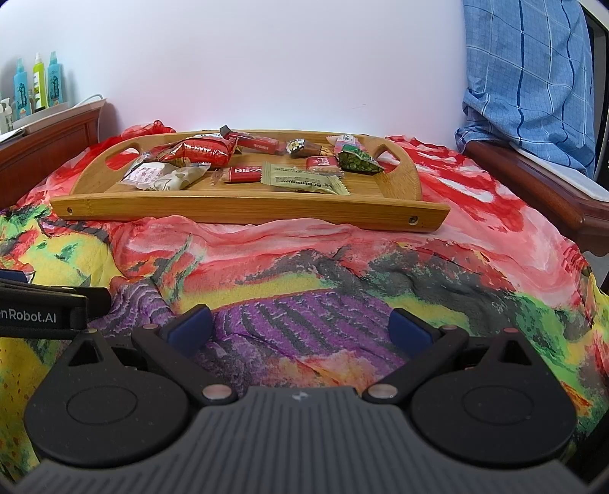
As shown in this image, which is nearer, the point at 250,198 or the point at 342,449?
the point at 342,449

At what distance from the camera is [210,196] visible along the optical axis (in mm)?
207

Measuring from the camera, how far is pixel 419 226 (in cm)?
21.7

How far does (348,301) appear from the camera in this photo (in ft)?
0.537

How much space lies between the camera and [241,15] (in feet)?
1.632

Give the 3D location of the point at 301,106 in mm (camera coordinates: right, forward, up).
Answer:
(0, 623, 321)

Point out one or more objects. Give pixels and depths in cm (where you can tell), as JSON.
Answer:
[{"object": "bamboo tray", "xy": [244, 209], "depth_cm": 21.2}, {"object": "red Biscoff bar", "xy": [246, 173], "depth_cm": 27.4}, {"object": "blue checked cloth", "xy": [533, 76]}, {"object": "pale green flat packet", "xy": [305, 179], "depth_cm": 24.6}, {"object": "red crinkly bag", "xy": [202, 150], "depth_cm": 28.5}, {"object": "green pea packet", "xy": [356, 162], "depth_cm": 29.8}]

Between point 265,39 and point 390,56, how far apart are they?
29.5cm

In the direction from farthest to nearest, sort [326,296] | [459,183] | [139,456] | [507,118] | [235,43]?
[235,43]
[507,118]
[459,183]
[326,296]
[139,456]

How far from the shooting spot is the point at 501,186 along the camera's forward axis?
15.33 inches

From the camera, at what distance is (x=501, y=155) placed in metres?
0.462

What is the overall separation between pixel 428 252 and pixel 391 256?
0.111 feet

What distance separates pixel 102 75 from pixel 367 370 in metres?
0.910

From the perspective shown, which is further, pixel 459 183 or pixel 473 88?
pixel 473 88

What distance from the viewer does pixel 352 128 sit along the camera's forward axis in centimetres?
64.6

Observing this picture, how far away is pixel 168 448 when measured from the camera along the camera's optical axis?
0.121 ft

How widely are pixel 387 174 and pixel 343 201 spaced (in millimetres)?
104

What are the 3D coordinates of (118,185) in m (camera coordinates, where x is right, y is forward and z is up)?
(-0.209, 0.273, 0.065)
